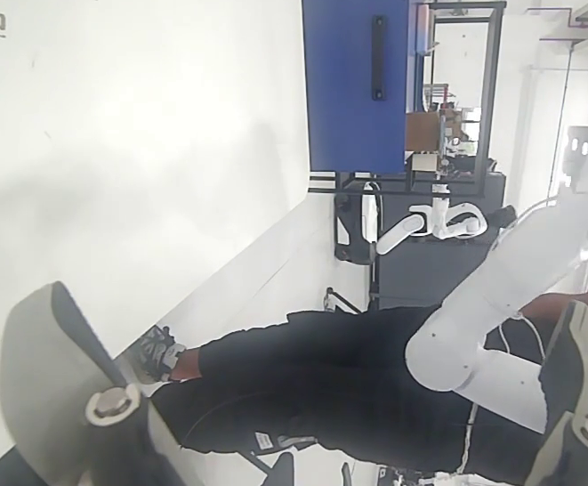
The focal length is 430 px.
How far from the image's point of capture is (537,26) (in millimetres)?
6221

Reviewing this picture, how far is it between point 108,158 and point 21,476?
68.1cm

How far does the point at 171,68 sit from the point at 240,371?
0.87 m

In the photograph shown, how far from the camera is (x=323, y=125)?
841 millimetres

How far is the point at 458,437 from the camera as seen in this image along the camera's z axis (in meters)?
0.84

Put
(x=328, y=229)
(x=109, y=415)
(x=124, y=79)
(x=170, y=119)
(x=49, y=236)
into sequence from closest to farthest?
(x=109, y=415), (x=49, y=236), (x=124, y=79), (x=170, y=119), (x=328, y=229)

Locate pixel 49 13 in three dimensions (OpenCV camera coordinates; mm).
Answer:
(-137, -129, 266)

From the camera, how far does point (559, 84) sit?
20.604 ft

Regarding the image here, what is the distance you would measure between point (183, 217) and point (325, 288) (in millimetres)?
3053

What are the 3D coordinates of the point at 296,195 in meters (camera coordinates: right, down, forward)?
(0.006, -0.074, 0.689)

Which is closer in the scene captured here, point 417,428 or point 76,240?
point 76,240

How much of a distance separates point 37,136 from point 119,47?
9.9cm

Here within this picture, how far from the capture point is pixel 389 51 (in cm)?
77.6

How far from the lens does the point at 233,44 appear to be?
1.567 feet

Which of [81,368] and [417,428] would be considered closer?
[81,368]

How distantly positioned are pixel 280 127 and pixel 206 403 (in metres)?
0.74

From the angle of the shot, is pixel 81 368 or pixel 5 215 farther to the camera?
pixel 5 215

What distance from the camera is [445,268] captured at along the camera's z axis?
4.52 meters

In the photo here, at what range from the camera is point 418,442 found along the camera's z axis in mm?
879

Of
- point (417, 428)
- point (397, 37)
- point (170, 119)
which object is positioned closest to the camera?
point (170, 119)

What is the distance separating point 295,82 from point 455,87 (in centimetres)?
584.8

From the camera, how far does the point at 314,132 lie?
849 millimetres

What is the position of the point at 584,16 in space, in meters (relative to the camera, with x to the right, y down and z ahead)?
(4.430, -3.521, 6.124)
